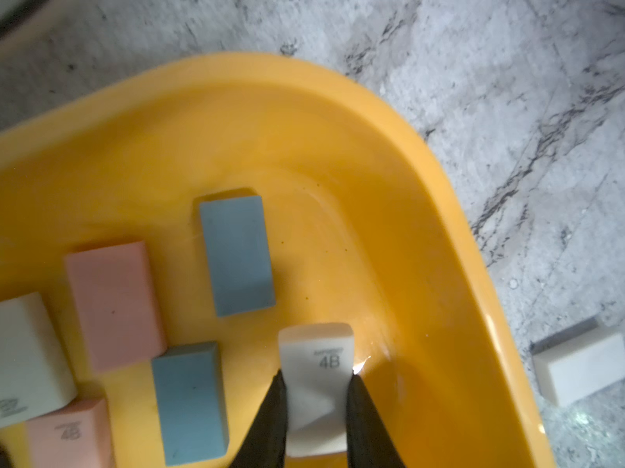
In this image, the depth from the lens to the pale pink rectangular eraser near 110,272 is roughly 95 mm.
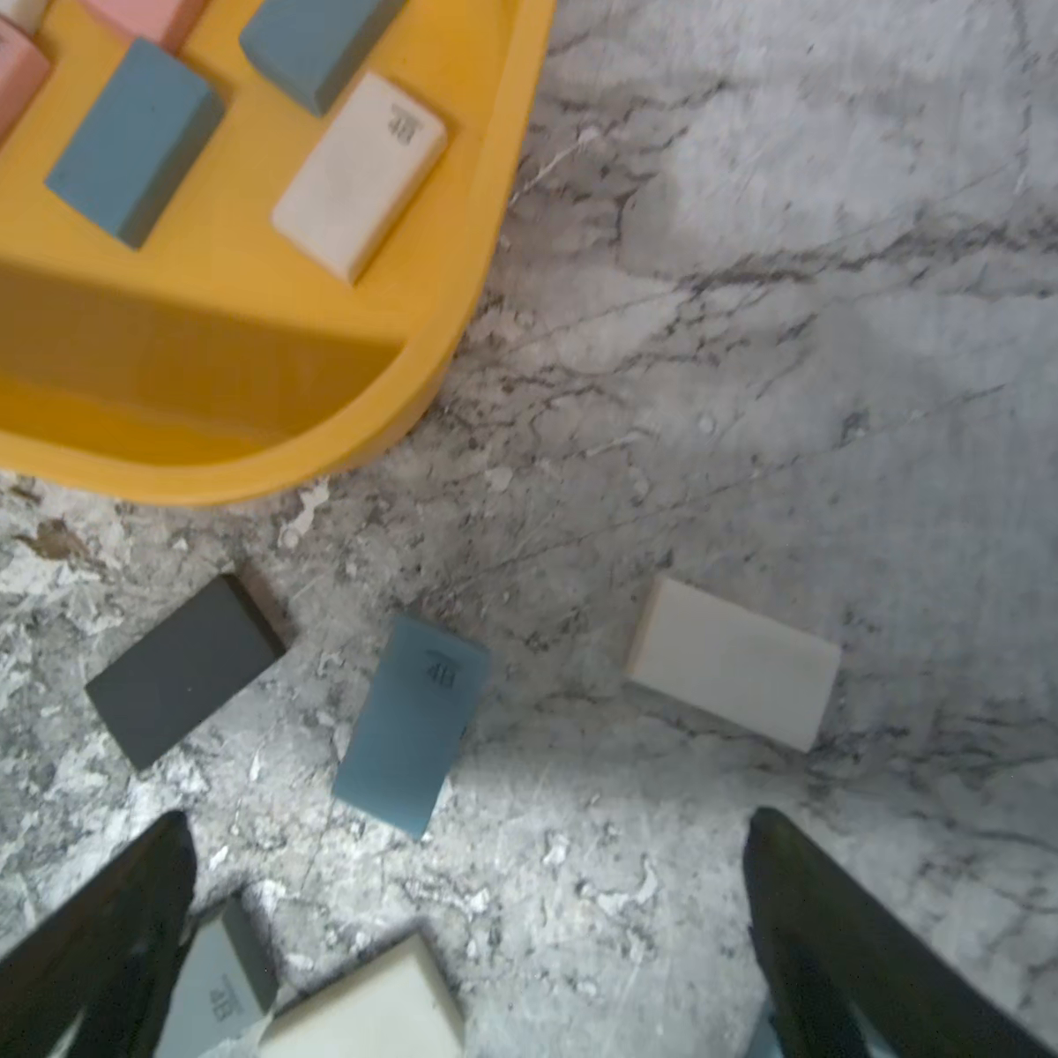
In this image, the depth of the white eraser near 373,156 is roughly 151 mm.
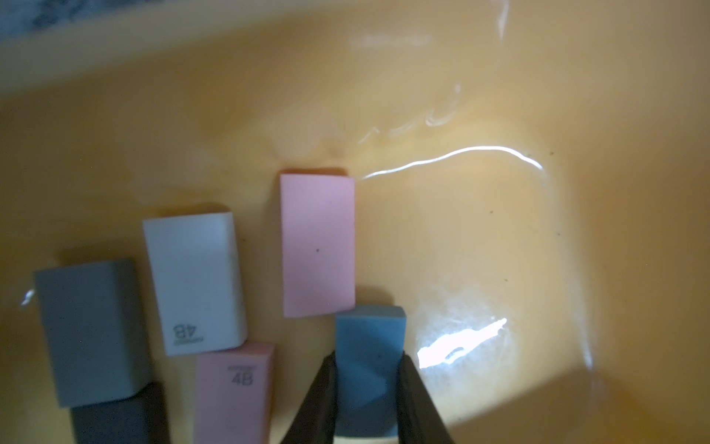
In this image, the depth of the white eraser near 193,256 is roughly 77 mm.
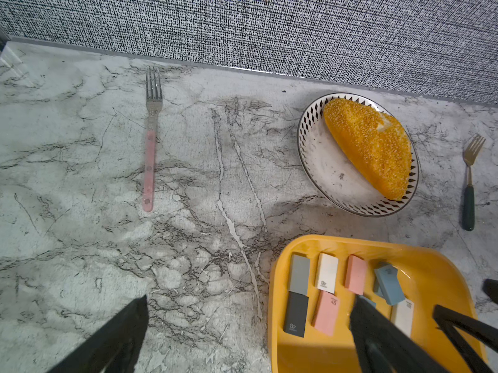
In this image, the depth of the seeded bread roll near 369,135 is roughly 288 mm.
